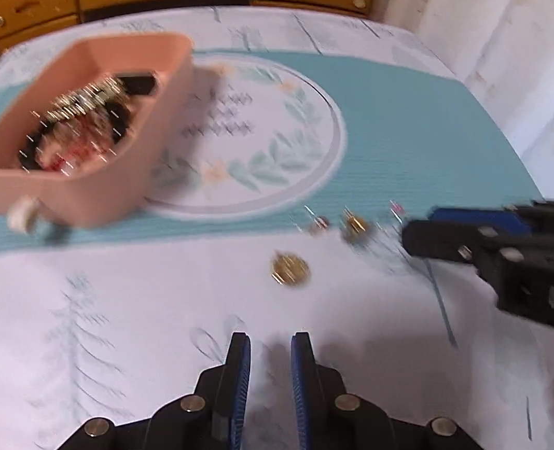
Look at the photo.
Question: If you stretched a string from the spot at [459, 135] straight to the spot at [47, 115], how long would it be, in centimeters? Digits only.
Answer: 36.8

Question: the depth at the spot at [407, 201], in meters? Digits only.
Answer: 0.219

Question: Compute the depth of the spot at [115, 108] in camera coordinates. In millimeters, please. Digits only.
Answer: 191

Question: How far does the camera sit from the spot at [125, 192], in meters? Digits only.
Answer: 0.164

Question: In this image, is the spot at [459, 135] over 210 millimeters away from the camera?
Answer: yes

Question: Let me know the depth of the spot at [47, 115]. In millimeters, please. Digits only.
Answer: 177

